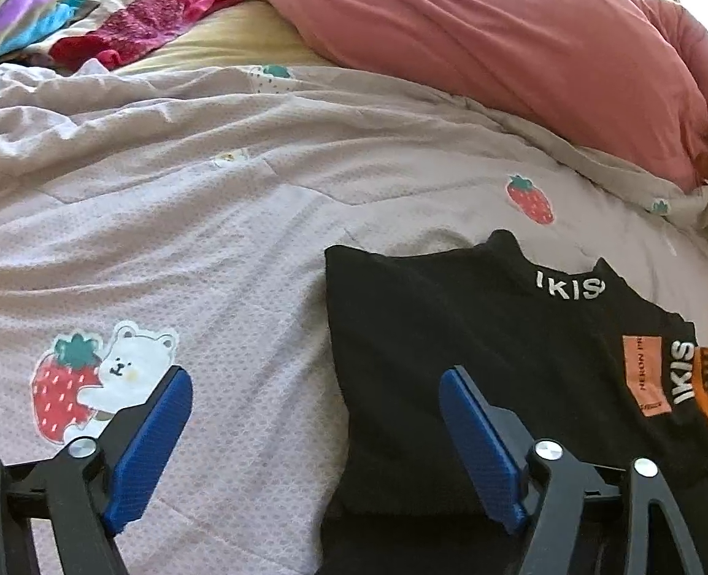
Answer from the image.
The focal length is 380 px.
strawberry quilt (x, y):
(x=191, y=228)
